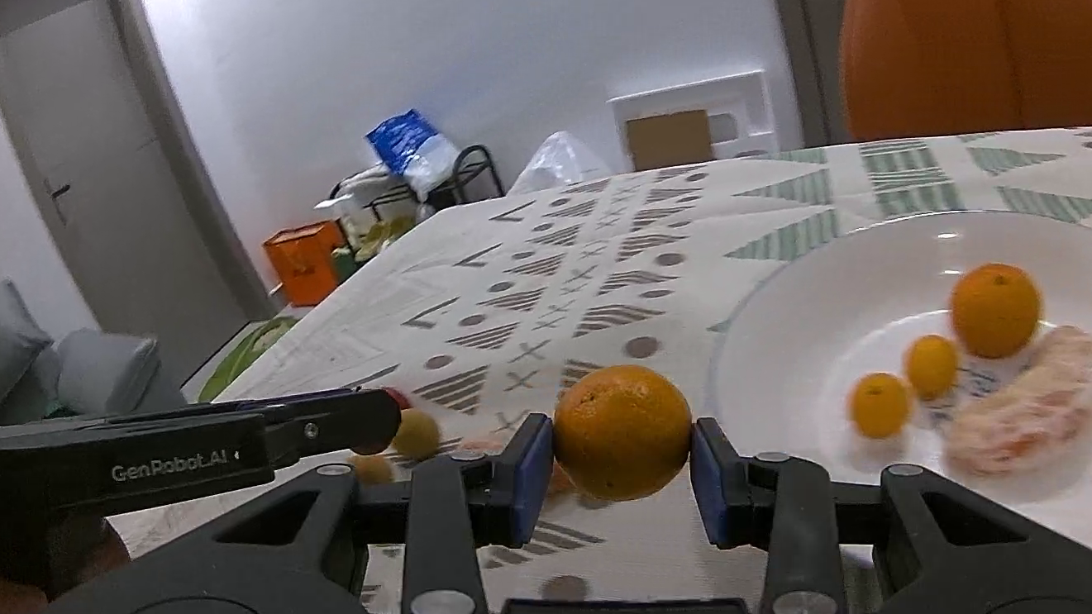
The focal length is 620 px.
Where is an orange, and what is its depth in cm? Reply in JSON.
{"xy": [622, 432], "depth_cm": 12.4}
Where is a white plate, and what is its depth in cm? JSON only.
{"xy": [807, 315], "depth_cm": 26.8}
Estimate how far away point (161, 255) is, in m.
2.130
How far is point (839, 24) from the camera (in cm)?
146.6
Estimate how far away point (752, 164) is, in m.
0.495
